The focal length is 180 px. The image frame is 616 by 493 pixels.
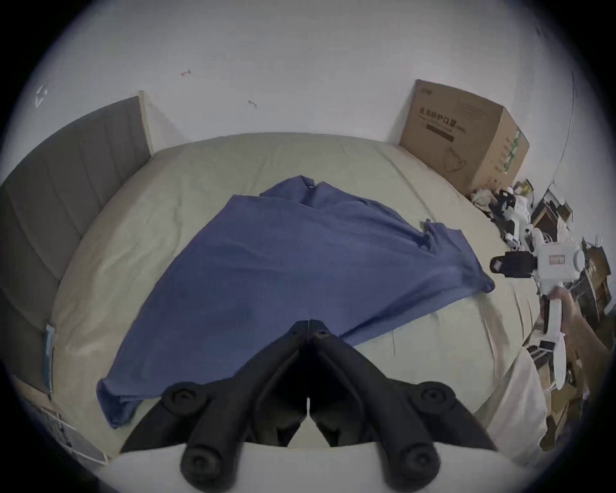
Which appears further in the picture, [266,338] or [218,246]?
[218,246]

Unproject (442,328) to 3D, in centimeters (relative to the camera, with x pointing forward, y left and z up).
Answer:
(22.6, -21.9, -13.2)

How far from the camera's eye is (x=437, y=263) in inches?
11.89

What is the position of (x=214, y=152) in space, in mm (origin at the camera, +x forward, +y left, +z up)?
(597, 371, 376)

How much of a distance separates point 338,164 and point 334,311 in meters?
0.503

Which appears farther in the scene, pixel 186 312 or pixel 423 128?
pixel 423 128

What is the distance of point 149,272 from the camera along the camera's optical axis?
0.768 feet

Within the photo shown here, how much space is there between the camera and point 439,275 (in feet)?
0.925

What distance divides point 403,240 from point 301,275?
215 mm

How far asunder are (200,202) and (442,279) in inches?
20.98

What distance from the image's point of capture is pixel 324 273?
27.1cm

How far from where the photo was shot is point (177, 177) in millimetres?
452

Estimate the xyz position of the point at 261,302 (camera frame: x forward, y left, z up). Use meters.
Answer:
(0.229, 0.062, -0.073)

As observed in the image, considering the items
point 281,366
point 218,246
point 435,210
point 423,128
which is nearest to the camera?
point 281,366

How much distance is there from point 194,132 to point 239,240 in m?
0.848

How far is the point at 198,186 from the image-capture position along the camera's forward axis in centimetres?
41.4

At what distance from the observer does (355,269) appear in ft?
0.923

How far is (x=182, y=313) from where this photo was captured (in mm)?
201

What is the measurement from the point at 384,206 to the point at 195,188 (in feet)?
1.586

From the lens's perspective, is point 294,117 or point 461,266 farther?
point 294,117

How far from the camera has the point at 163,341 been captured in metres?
0.167

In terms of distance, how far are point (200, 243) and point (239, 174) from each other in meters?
0.265

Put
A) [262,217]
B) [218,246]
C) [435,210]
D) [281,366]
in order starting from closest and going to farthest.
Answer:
[281,366] → [218,246] → [262,217] → [435,210]
